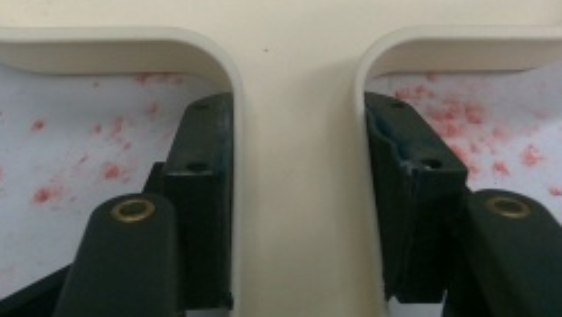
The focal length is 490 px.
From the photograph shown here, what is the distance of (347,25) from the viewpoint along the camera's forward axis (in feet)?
0.37

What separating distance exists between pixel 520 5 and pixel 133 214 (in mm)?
101

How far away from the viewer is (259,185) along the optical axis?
3.99 inches

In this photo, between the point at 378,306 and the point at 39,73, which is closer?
the point at 378,306

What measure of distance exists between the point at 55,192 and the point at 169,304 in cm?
6.0

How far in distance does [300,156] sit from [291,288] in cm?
2.7

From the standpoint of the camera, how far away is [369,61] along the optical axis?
0.10m

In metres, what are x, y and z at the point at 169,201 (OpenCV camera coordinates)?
(-0.017, 0.007, 0.076)

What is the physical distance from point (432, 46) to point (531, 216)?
0.136ft

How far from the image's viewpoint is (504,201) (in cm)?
7.7

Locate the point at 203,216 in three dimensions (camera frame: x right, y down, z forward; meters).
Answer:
(-0.012, 0.009, 0.076)

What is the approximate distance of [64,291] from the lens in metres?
0.06

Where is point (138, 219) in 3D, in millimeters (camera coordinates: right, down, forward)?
(-21, 9, 71)

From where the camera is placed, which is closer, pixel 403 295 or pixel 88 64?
pixel 403 295

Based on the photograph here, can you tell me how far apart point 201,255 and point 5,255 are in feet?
0.16

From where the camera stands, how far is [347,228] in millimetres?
98

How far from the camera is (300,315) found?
9.3 centimetres

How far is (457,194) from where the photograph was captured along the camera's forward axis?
77 mm

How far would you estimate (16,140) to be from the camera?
108mm

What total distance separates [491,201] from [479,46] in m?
0.04

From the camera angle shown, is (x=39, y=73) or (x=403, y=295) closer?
(x=403, y=295)
